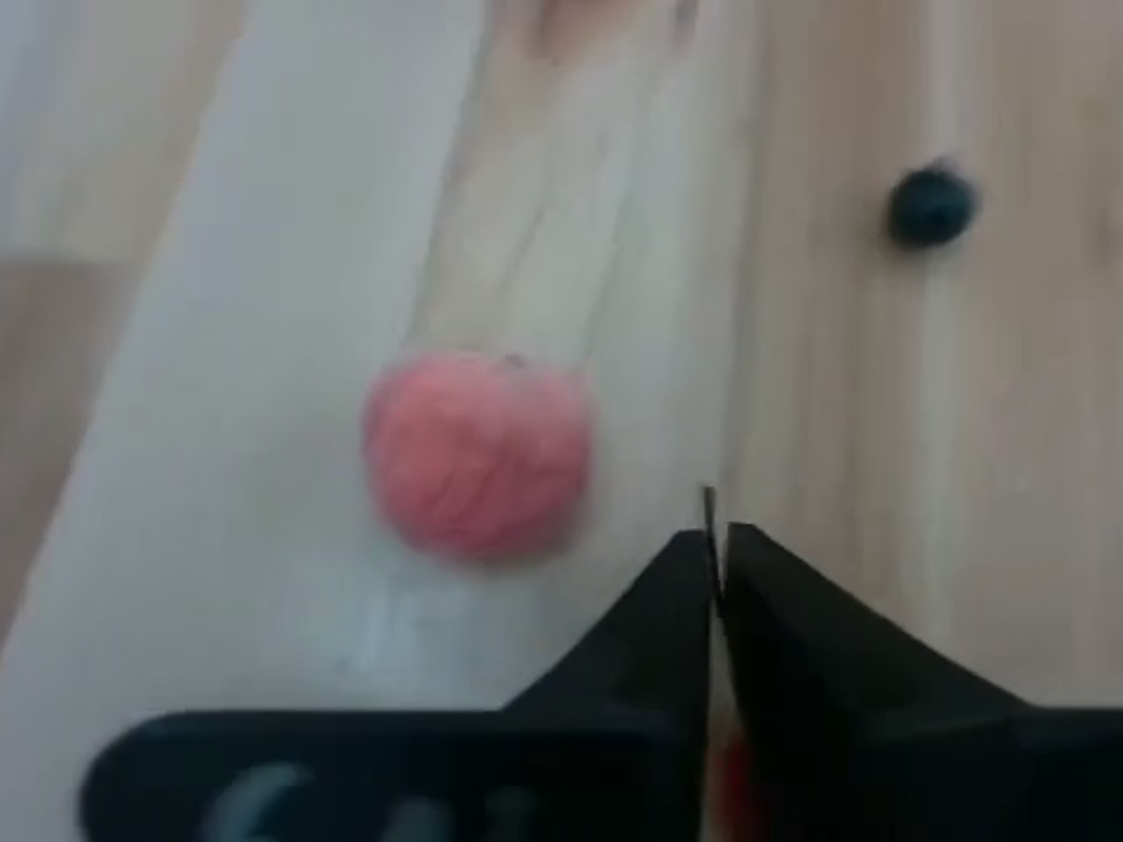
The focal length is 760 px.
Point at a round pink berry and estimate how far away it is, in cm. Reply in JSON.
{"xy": [478, 452], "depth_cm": 9.6}
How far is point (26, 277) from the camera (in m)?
0.122
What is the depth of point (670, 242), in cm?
13.4
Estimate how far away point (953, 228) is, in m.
0.132
